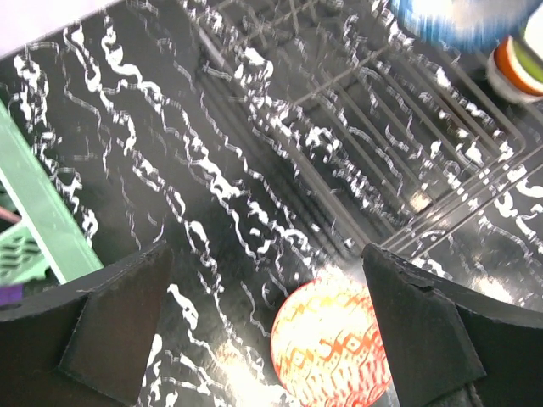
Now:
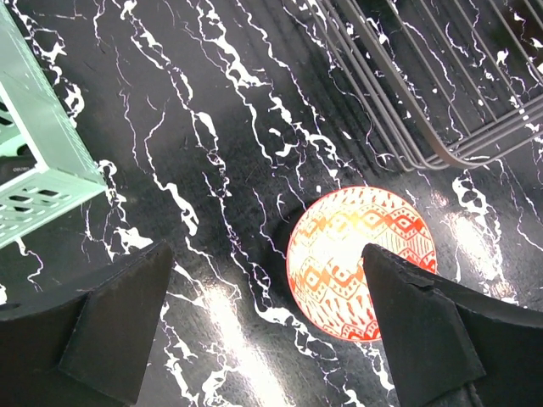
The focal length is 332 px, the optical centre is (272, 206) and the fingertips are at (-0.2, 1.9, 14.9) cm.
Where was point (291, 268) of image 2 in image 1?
[276, 354]
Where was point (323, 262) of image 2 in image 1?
[306, 342]
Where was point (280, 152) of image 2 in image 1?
[261, 248]
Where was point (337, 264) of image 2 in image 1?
[319, 341]
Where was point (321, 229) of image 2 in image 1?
[302, 312]
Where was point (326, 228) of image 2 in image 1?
[305, 310]
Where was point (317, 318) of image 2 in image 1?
[302, 396]
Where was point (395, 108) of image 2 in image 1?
[353, 201]
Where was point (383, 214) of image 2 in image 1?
[351, 295]
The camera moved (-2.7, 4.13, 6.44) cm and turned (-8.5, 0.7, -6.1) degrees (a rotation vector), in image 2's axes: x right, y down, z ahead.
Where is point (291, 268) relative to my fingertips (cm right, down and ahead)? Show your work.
In image 1: (276, 354)
Lens distortion: small
Corrected for the turn = (276, 354) rotated by (8.5, -0.7, 6.1) degrees = (259, 298)
Shift in x = 259 − 291 = -32 px
Pixels from centre = 259 − 272 = -13 px
Depth = (focal length × move right − pixels from centre × move ahead) ÷ shift = (332 × (-2.7) − (-13) × 6.44) ÷ (-32) = (-896.4 − (-83.72)) ÷ (-32) = -812.68 ÷ (-32) = 25.4 cm
Right of the camera = (x − centre x) × depth ÷ focal length = (291 − 272) × 25.4 ÷ 332 = 1.5 cm
Down from the camera = (y − centre y) × depth ÷ focal length = (268 − 206) × 25.4 ÷ 332 = 4.7 cm
Offset = (right, down, depth) − fingertips = (1.5, 4.7, 25.4) − (-0.2, 1.9, 14.9) = (1.7, 2.8, 10.5) cm
If I closed now, would that point be between the fingertips? no
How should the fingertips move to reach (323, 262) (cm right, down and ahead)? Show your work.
In image 1: (306, 342)
Lens distortion: small
Corrected for the turn = (306, 342) rotated by (8.5, -0.7, 6.1) degrees = (289, 290)
Shift in x = 289 − 323 = -34 px
Pixels from centre = 289 − 272 = 17 px
Depth = (focal length × move right − pixels from centre × move ahead) ÷ shift = (332 × (-2.7) − 17 × 6.44) ÷ (-34) = (-896.4 − 109.48) ÷ (-34) = -1005.88 ÷ (-34) = 29.6 cm
Right of the camera = (x − centre x) × depth ÷ focal length = (323 − 272) × 29.6 ÷ 332 = 4.5 cm
Down from the camera = (y − centre y) × depth ÷ focal length = (262 − 206) × 29.6 ÷ 332 = 5.0 cm
Offset = (right, down, depth) − fingertips = (4.5, 5.0, 29.6) − (-0.2, 1.9, 14.9) = (4.7, 3.1, 14.7) cm
If I closed now, would that point be between the fingertips? no
